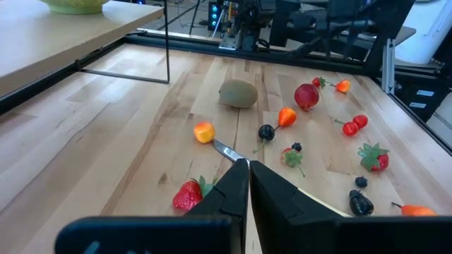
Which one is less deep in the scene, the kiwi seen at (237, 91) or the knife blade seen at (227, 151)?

knife blade

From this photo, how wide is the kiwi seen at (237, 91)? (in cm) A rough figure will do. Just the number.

7

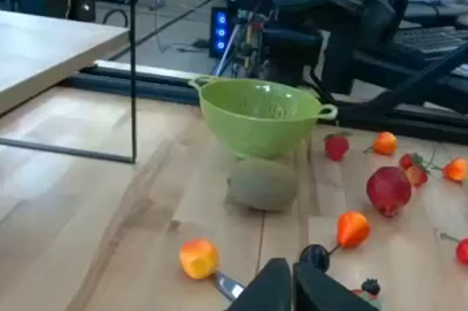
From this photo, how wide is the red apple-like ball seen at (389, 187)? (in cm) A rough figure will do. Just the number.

4

